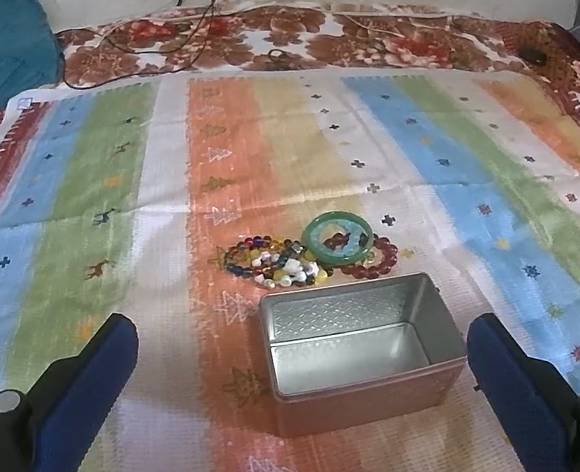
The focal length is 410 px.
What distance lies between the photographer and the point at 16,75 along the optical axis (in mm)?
700

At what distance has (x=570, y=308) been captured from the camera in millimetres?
375

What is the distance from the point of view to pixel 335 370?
331 mm

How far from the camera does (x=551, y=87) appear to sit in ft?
2.808

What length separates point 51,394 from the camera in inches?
2.85

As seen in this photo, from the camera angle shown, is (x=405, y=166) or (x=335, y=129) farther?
(x=335, y=129)

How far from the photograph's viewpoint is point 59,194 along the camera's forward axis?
0.490m

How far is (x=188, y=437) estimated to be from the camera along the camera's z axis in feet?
0.903

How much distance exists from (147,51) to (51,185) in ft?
1.661

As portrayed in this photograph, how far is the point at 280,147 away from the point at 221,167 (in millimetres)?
96

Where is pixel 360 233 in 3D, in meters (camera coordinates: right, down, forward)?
(0.080, -0.003, 0.455)

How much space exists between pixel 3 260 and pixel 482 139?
0.755 m

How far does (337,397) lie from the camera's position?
254mm

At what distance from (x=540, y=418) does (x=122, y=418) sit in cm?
30.0

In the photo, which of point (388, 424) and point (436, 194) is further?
point (436, 194)

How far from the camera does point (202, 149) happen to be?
57.5cm

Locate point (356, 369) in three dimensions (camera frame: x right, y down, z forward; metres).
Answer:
(0.056, 0.115, 0.332)

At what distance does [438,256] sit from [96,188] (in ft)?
1.442

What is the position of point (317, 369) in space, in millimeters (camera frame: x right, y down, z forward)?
(23, 113, 332)

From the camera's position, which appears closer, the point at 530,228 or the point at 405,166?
the point at 530,228

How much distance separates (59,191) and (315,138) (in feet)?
1.268

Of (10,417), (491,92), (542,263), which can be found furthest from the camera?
(491,92)

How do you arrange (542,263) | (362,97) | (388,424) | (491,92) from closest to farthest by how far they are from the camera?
(388,424), (542,263), (362,97), (491,92)
